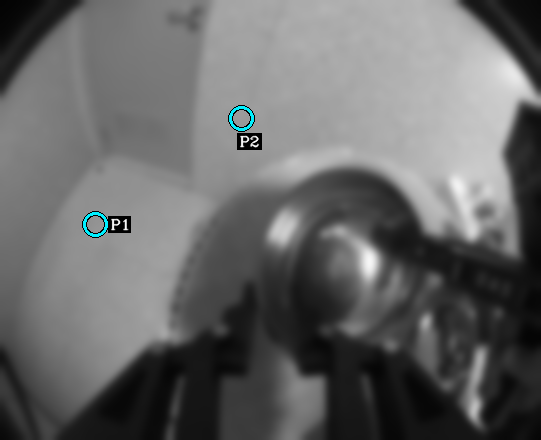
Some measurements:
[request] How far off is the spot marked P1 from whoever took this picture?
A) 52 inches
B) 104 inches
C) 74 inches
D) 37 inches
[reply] D) 37 inches
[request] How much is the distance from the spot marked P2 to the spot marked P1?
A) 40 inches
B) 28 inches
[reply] A) 40 inches
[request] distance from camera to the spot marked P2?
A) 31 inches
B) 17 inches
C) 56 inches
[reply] A) 31 inches
